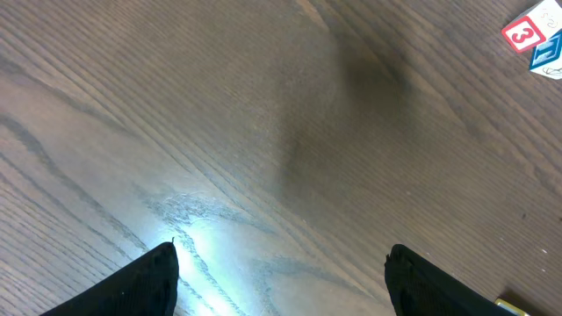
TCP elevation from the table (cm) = 16.1
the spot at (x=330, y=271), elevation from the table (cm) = 0.0
